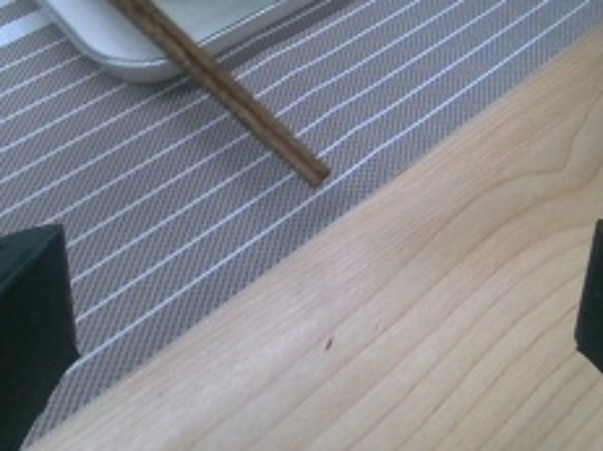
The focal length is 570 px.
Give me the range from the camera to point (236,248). Approx. 7.9in.
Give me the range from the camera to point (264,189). Approx. 8.4in.
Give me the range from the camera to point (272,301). Approx. 7.6in.
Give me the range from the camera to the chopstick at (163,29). Approx. 8.5in.
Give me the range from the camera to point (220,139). Approx. 8.7in.
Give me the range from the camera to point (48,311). Approx. 3.3in.
